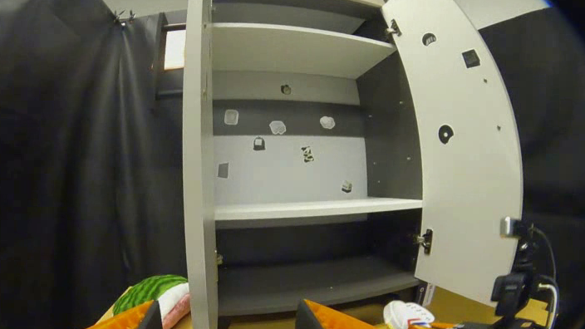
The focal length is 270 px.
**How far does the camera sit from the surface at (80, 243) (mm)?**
That's 572 millimeters.

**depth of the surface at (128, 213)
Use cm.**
Roughly 81.7 centimeters from the viewpoint.

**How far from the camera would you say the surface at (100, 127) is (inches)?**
Maybe 30.3 inches.

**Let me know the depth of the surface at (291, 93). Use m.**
0.789 meters from the camera.

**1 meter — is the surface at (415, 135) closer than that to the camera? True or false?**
true

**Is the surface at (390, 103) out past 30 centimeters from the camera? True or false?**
true

